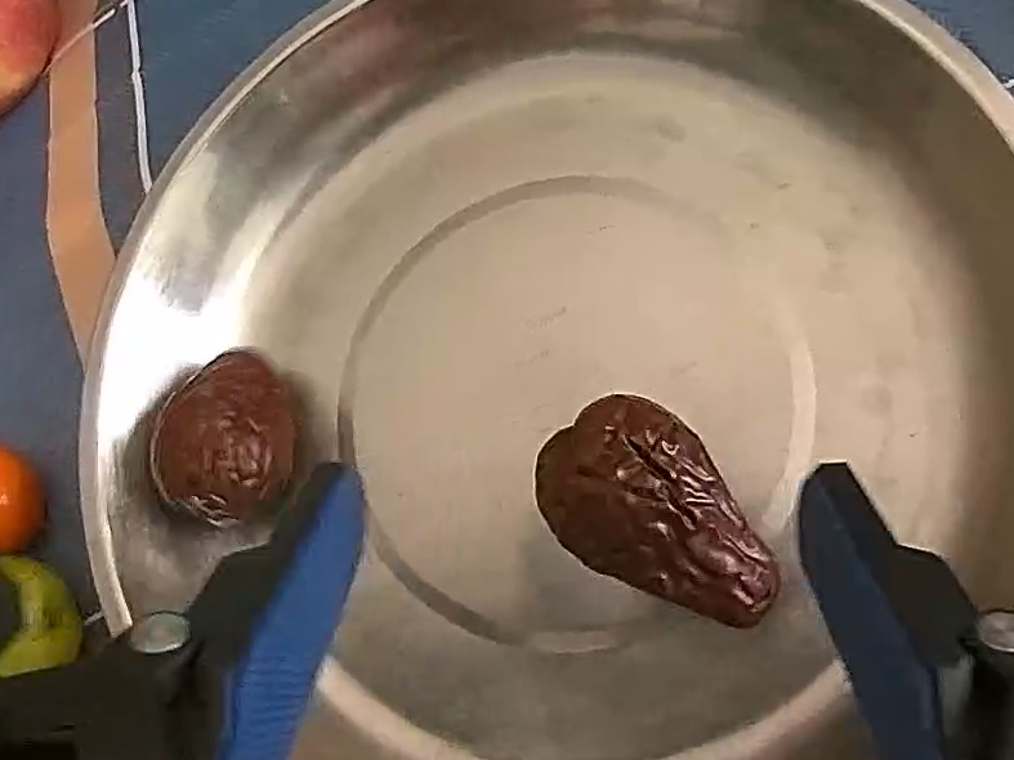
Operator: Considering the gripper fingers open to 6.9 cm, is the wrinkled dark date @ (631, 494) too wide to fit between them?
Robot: No.
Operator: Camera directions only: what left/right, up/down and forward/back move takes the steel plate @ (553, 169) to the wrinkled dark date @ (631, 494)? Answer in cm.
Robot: 1.6 cm to the right, 6.6 cm down, 6.1 cm back.
